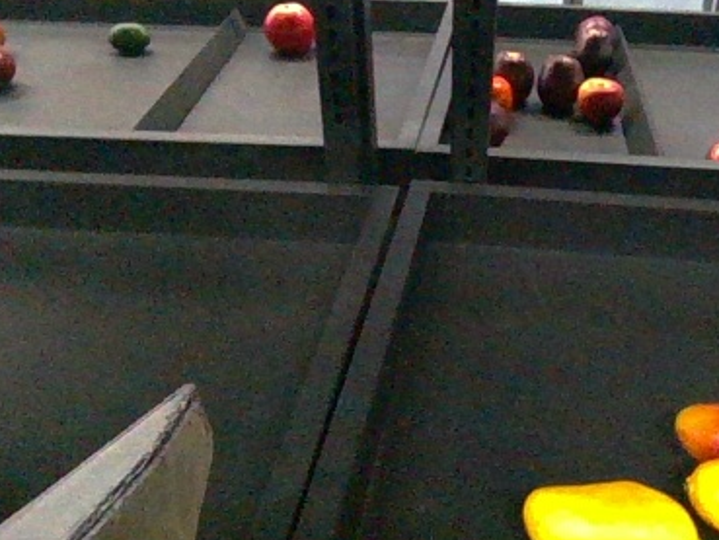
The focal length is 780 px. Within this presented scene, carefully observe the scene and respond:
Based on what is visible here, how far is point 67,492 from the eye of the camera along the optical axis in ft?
0.275

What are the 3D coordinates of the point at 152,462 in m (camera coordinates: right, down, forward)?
(-0.022, 0.021, 0.087)

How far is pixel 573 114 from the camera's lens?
1.182 meters

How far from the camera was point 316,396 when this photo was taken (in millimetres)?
621

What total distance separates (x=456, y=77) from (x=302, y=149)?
21.0 centimetres

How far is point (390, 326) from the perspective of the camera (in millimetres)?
685

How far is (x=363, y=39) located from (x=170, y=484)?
798mm

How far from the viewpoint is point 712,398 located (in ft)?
2.137

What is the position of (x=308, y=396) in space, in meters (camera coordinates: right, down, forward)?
(-0.038, 0.098, 0.622)

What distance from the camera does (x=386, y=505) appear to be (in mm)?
592

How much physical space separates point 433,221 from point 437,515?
385 mm

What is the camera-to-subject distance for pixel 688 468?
1.937ft

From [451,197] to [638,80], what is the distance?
50.7 centimetres

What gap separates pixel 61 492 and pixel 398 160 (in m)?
0.880

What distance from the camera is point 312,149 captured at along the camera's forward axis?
92.9cm

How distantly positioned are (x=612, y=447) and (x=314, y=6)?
0.527 meters

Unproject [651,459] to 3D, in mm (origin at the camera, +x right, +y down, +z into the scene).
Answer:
(232, 151, 602)

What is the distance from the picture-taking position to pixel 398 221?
825 millimetres
